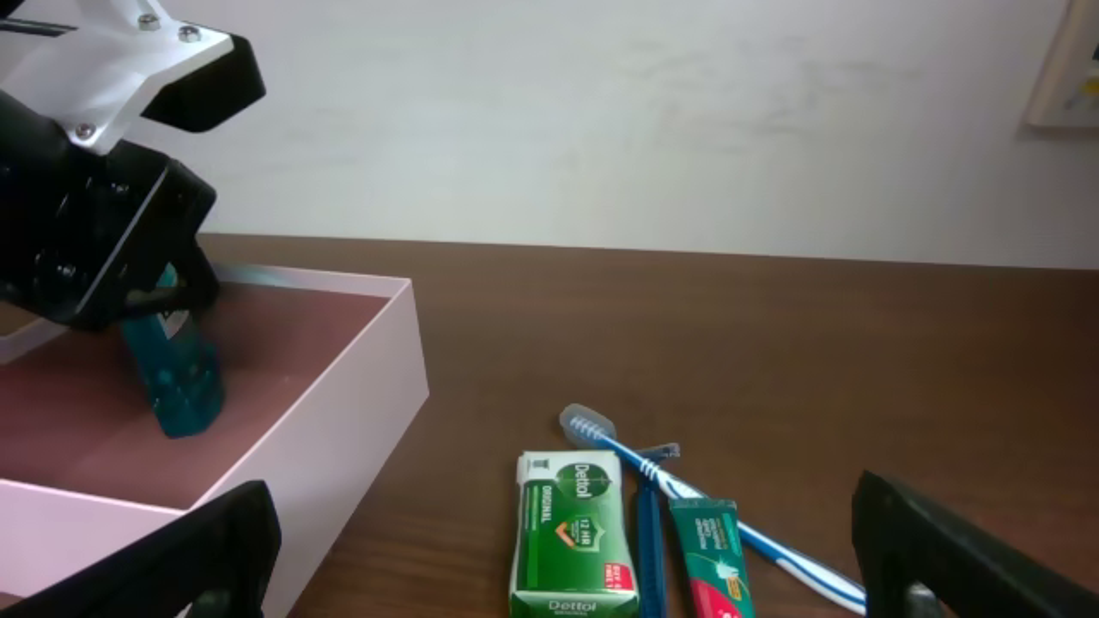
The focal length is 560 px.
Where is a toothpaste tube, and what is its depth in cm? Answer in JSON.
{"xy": [708, 558], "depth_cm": 25.6}
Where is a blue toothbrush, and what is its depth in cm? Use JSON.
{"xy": [689, 490], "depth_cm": 29.9}
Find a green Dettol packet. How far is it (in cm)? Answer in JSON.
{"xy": [577, 533], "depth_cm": 25.6}
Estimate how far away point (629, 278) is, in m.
0.560
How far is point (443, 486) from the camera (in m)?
0.324
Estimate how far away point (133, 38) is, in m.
0.204
